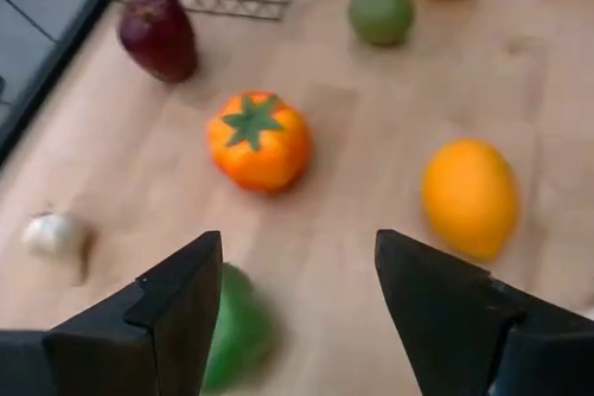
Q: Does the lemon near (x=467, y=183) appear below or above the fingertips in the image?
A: above
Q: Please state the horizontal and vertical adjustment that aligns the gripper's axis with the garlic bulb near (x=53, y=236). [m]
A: left: 0.179 m, down: 0.089 m
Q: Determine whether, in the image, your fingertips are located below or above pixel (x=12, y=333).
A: above
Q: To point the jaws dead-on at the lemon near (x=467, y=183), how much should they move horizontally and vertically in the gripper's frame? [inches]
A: right: 4.6 in, down: 0.9 in
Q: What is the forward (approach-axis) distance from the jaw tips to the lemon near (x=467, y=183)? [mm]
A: 126 mm
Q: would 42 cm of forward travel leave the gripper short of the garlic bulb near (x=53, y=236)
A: no
